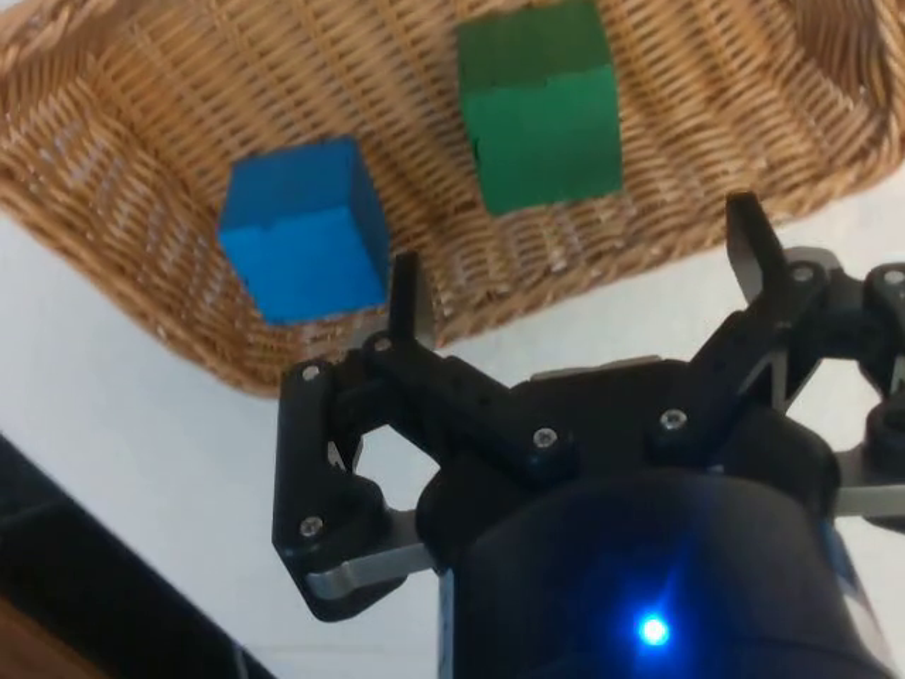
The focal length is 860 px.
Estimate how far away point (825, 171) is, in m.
0.306
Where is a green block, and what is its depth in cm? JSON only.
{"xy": [539, 105], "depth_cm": 27.0}
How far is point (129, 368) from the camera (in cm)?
45.5
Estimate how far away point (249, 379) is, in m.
0.375
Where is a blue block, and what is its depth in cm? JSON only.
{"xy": [308, 229], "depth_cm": 30.6}
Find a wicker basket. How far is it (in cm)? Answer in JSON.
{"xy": [127, 128], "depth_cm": 33.7}
